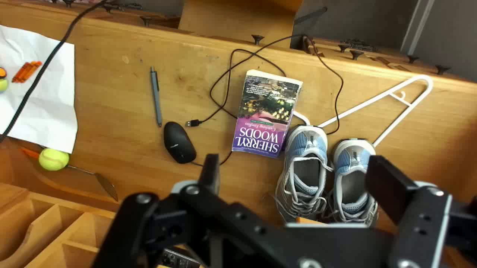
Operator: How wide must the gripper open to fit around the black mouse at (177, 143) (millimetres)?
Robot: 57 millimetres
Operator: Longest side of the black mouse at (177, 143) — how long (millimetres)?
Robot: 105 millimetres
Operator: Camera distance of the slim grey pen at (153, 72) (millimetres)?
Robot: 589 millimetres
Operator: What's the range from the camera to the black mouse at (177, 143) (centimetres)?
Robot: 62.3 centimetres
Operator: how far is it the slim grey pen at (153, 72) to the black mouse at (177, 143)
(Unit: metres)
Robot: 0.166 metres
